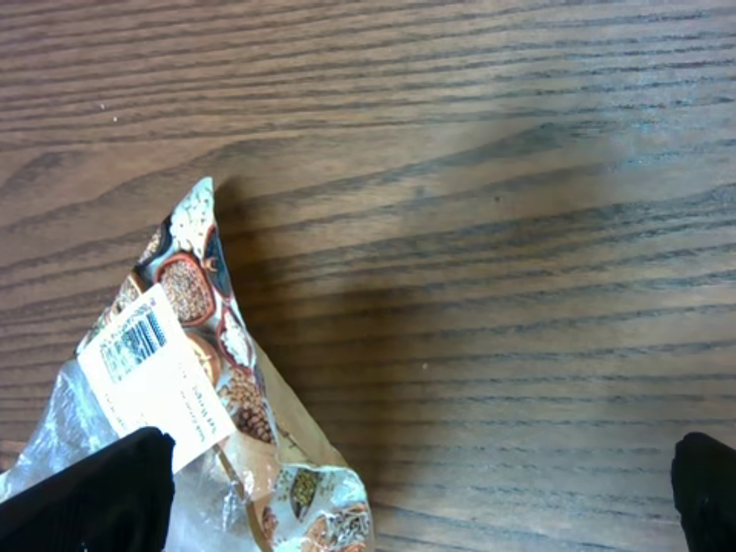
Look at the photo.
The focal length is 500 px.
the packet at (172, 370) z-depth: 13.9 cm.
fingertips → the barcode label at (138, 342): 9.9 cm.
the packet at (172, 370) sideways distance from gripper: Left 7.4 cm.
